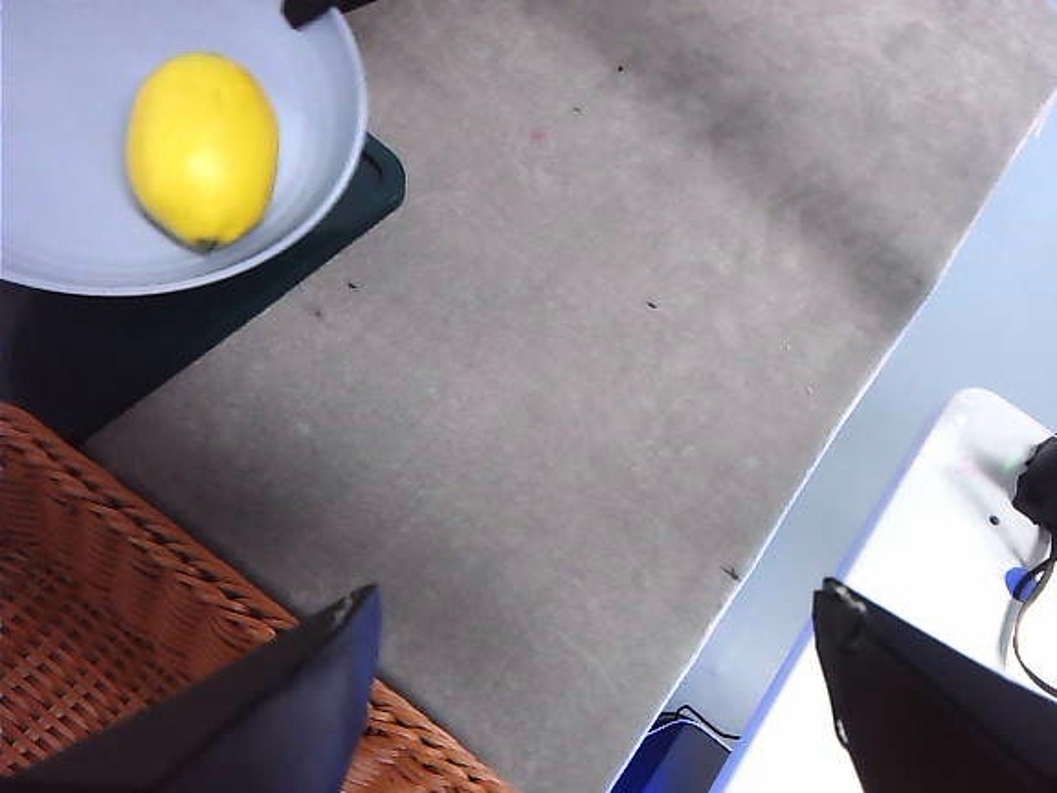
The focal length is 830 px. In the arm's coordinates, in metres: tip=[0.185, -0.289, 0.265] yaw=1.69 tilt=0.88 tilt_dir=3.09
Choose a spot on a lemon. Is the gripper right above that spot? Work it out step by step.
Lemon: at (202, 122)
Going straight down, the gripper lands at: (490, 774)
Error right in the picture ≈ -0.149 m
Error up in the picture ≈ 0.270 m
Picture right, in the arm's axes = (cos(yaw), sin(yaw)) = (cos(1.69), sin(1.69)) = (-0.119, 0.993)
Picture up, in the arm's axes = (-sin(yaw), cos(yaw)) = (-0.993, -0.119)
Move = error right * picture right + error up * picture up = -0.149 * (-0.119, 0.993) + 0.270 * (-0.993, -0.119) = (-0.250, -0.180) m
Goal = tip + move = (0.185, -0.289) + (-0.250, -0.180) = (-0.065, -0.469) m
Distance to move = sqrt((-0.250)^2 + (-0.180)^2) = 0.308 m
Lined up (within 0.02 m)? 0.308 >= 0.02, so no
